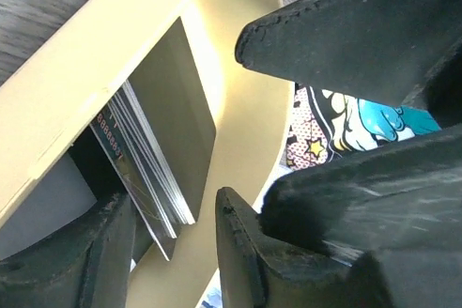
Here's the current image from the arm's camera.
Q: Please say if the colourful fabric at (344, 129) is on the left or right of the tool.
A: right
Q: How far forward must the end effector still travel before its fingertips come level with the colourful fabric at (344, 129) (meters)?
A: 0.136
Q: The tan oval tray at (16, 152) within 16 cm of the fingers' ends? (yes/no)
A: Yes
